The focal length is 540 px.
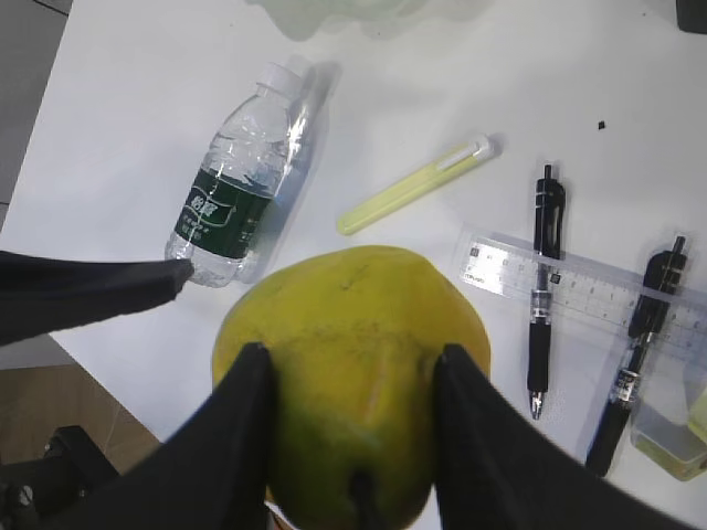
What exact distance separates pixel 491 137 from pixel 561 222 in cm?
7.3

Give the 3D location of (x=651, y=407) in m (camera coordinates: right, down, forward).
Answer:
(0.154, 0.085, 0.285)

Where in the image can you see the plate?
(330,17)

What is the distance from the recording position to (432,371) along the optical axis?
110 millimetres

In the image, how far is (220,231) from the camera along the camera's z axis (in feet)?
1.366

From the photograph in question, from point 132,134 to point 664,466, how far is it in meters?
0.553

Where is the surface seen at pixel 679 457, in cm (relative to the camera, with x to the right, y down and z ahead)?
(16.2, 10.6, 27.3)

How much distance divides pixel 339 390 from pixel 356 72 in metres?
0.359

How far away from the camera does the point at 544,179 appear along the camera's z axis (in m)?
0.322

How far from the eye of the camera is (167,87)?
0.558m

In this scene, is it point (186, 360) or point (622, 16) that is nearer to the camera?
point (622, 16)

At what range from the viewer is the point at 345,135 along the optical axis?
422mm

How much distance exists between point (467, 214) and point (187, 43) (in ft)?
1.177

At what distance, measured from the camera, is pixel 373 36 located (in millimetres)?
417

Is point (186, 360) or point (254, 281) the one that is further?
point (186, 360)

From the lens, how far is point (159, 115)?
22.06 inches

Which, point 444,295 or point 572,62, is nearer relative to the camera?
point 444,295

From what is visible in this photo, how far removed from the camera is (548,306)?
1.028 feet
